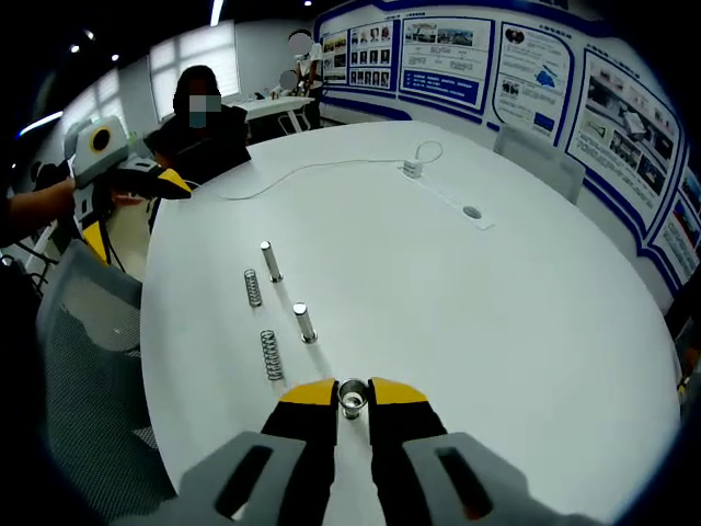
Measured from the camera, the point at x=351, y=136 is 27.3 inches away.
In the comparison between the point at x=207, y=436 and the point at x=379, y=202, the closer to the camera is the point at x=207, y=436.
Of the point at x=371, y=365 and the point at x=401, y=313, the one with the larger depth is the point at x=401, y=313.
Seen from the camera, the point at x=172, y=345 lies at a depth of 8.2 inches.
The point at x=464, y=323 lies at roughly 9.6 inches from the camera.
